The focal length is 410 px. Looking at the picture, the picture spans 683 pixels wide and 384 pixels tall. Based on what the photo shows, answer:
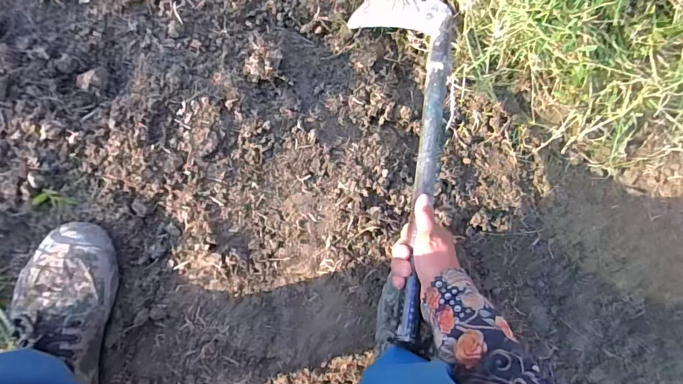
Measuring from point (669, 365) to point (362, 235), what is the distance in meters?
0.499

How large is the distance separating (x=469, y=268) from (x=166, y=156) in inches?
16.68

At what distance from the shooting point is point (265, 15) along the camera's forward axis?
2.000 feet

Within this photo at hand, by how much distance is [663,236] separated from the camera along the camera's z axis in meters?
0.657

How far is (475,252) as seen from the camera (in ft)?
1.951

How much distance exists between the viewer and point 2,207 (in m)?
0.504

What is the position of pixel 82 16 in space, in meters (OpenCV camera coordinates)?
(-0.317, -0.219, 0.538)

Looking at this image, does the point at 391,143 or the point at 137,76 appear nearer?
the point at 137,76

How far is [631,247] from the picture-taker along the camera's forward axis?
628 mm

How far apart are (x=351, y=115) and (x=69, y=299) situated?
39.6 cm

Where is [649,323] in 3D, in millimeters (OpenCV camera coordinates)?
(480, 203, 609)

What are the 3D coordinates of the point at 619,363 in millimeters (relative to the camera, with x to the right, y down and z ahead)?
(400, 246, 570)

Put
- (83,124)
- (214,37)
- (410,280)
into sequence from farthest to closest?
1. (214,37)
2. (83,124)
3. (410,280)

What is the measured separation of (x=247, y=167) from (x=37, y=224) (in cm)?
23.8

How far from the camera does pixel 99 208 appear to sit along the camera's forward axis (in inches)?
20.34

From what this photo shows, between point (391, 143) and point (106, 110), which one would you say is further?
point (391, 143)

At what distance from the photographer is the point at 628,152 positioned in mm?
636

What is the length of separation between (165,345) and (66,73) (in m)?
0.343

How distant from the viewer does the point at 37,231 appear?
51.9cm

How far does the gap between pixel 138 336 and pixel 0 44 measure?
0.367 m

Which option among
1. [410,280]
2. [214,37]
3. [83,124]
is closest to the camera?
[410,280]

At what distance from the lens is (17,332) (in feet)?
1.495
